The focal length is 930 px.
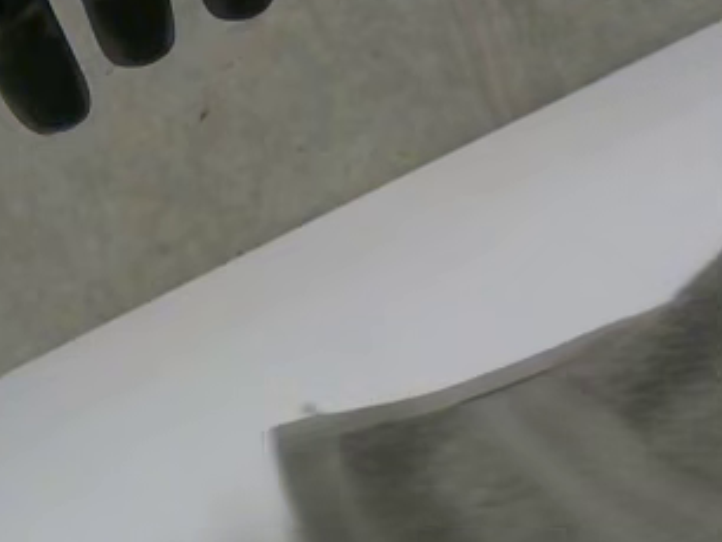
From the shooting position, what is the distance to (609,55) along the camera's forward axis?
2.393 feet

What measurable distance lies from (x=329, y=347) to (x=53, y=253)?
25.2cm

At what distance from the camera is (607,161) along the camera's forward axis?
573mm

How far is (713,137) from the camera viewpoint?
0.54 m

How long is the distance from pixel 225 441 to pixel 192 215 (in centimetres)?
26.3

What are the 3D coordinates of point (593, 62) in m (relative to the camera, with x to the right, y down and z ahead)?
(0.182, -0.162, 0.727)

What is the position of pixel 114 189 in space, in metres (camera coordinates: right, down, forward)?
(-0.167, -0.054, 0.649)

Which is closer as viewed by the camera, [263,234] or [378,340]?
[378,340]

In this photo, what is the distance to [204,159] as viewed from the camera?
661 mm

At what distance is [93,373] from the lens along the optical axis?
0.58m

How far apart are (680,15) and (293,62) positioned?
0.32m

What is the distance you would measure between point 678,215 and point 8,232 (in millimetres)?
431

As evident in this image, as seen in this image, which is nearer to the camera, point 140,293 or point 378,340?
point 378,340

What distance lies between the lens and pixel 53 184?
2.090 feet

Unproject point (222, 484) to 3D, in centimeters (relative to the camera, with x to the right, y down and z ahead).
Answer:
(-6.0, 9.4, 40.2)

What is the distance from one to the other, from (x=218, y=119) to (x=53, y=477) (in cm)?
28.5

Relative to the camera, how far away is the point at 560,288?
1.467 ft

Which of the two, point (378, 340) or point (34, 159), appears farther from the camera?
point (34, 159)

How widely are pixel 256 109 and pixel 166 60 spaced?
2.66 inches

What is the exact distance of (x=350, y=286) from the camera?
55.7 centimetres

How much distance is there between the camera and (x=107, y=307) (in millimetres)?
663
